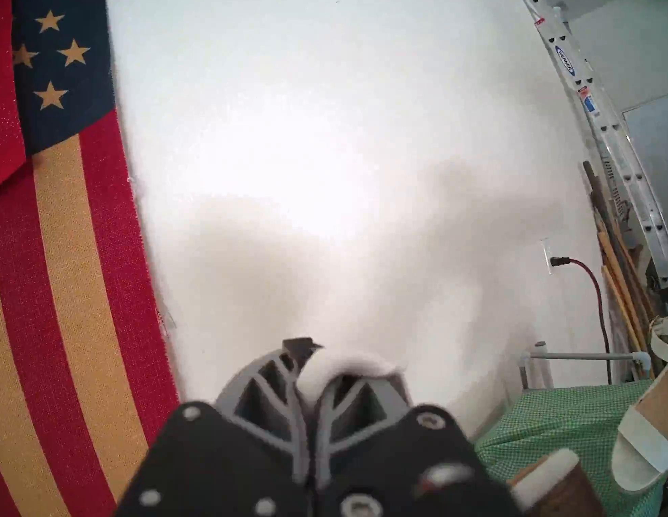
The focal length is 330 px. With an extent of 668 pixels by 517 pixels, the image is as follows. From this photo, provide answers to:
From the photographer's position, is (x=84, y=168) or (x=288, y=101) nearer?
(x=84, y=168)

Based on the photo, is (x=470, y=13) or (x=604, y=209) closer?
(x=470, y=13)

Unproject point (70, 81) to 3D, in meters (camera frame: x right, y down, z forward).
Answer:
(-0.292, -0.199, 0.305)

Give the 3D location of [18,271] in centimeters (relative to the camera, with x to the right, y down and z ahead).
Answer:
(-29.4, 1.2, 25.3)

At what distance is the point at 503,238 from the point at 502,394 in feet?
1.284

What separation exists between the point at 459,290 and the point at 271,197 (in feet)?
1.474

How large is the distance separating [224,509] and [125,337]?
32.0 cm

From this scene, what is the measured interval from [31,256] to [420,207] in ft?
2.003

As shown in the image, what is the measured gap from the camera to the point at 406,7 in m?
0.791

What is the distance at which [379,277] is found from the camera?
1.820 ft

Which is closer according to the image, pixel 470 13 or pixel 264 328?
pixel 264 328

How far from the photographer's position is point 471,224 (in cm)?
77.0

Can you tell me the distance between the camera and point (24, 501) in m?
0.215

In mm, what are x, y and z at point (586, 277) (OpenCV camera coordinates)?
(1069, 78, 1320)

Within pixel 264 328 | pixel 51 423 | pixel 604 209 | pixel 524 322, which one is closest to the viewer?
pixel 51 423

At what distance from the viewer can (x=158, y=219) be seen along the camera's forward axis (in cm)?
35.4

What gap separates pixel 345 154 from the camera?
55.1 cm

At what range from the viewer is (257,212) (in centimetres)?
43.3

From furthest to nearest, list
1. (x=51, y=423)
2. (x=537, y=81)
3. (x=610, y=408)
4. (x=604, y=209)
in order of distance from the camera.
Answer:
1. (x=604, y=209)
2. (x=537, y=81)
3. (x=610, y=408)
4. (x=51, y=423)

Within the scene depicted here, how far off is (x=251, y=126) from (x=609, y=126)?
211.9 centimetres

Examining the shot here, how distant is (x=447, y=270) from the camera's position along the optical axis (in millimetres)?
679

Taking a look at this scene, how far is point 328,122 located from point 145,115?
285mm

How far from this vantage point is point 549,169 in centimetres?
123.8
